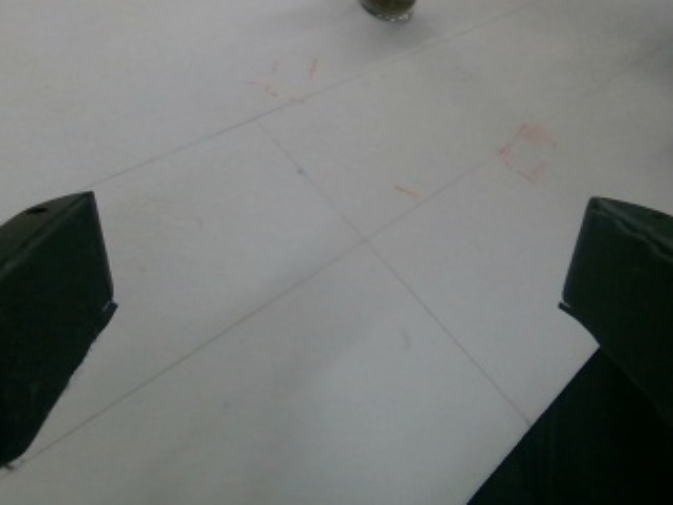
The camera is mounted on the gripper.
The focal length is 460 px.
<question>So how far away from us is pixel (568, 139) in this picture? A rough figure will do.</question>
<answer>0.30 m.</answer>
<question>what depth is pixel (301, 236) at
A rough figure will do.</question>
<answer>0.22 m.</answer>
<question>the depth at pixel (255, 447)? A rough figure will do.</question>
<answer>0.16 m.</answer>
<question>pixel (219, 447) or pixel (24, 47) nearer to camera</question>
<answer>Pixel (219, 447).</answer>
